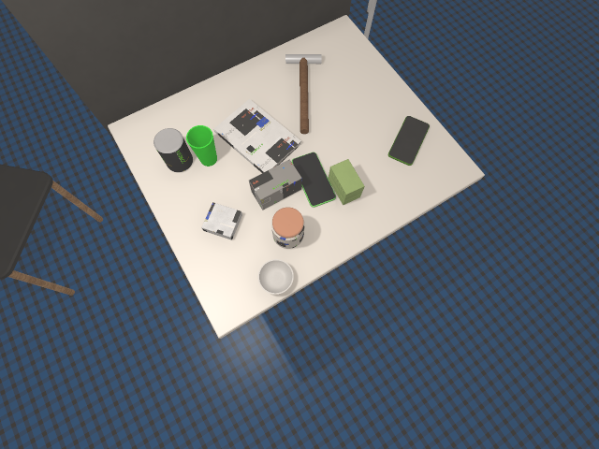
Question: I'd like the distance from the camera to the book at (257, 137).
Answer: 107.2 centimeters.

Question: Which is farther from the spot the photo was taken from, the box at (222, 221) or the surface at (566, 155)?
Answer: The surface at (566, 155).

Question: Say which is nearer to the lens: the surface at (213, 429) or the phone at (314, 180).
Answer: The phone at (314, 180).

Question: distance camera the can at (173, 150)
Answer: 94.7 centimeters.

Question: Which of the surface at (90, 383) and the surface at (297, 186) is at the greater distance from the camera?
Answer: The surface at (90, 383).

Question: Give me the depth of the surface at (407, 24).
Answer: 242.2 centimeters.

